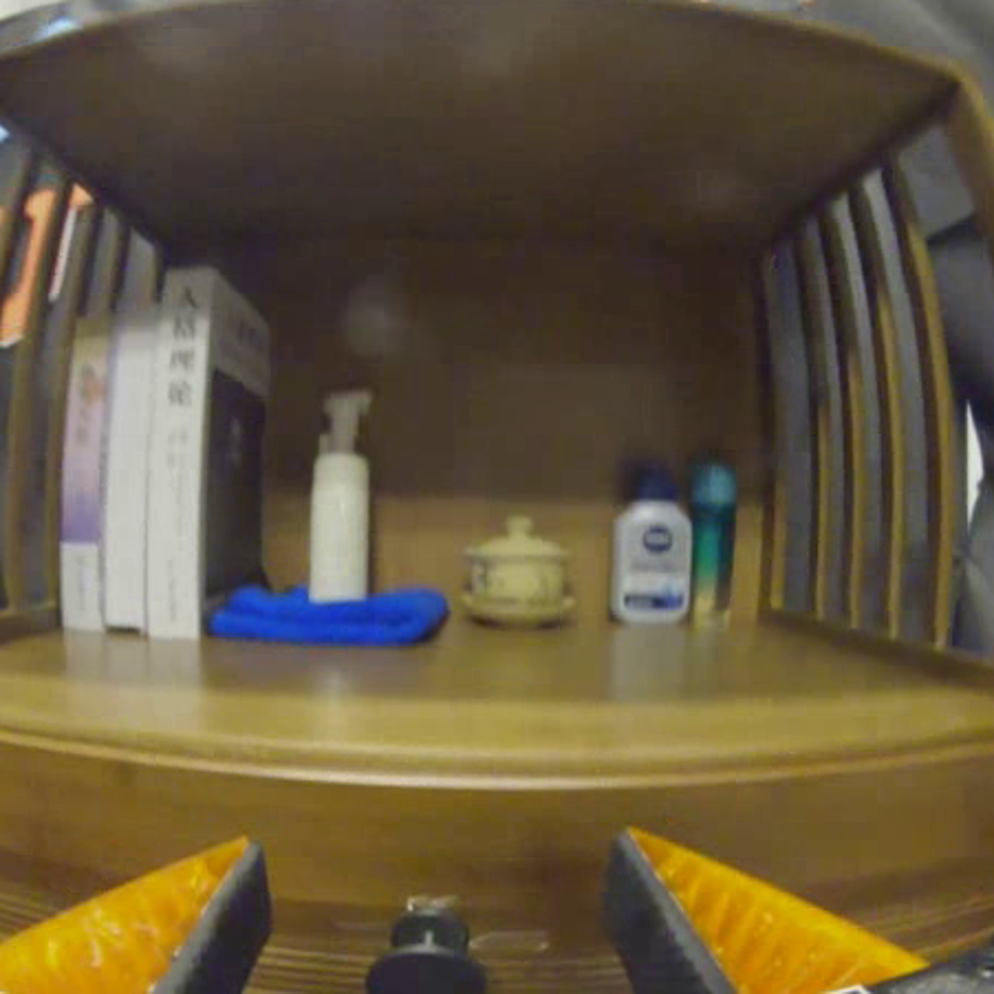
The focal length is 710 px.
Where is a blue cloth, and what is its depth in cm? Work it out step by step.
Pixel: (267, 616)
Opposite edges: (215, 614), (444, 617)
Apparent span = sqrt((444 - 215)^2 + (617 - 614)^2) = 229 px
Actual span ≈ 14.5 cm
Depth = focal length * actual span / apparent span = 710 * 14.5 / 229 = 45.0 cm
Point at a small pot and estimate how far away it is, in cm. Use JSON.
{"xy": [512, 593], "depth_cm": 50.1}
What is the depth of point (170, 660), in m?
0.363
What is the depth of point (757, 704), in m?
0.288
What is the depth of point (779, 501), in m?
0.536
